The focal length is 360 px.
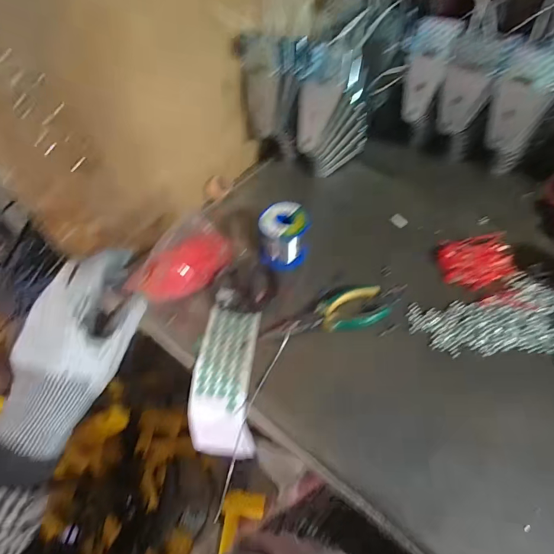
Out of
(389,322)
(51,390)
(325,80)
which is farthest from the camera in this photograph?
(325,80)

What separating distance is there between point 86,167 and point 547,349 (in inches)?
22.88

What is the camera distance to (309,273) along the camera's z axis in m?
0.50

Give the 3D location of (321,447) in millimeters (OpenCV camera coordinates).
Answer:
(60, 232, 496)

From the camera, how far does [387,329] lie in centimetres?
45.5

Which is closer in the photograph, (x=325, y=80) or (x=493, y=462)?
(x=493, y=462)

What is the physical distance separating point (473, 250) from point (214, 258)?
0.36 meters

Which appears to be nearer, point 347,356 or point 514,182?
point 347,356

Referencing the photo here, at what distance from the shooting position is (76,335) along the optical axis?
0.27m

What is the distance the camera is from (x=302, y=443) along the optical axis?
500 millimetres

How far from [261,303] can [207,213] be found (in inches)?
7.04

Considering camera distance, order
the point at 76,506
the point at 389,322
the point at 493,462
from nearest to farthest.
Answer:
the point at 493,462
the point at 389,322
the point at 76,506

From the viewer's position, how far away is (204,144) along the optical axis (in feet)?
1.75

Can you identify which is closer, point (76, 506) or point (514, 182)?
point (514, 182)

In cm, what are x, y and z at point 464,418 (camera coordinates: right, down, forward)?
(22.0, 16.5, 42.6)

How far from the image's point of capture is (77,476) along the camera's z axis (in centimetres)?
81.7

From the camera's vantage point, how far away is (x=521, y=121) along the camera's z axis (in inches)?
20.92

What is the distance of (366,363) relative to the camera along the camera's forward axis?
1.668ft

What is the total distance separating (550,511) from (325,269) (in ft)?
1.11

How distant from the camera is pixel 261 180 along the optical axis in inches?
27.58

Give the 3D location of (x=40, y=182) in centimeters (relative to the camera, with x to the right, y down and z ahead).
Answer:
(-24.2, -9.7, 37.4)

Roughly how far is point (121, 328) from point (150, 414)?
2.955ft

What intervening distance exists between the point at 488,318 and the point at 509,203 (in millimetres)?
253
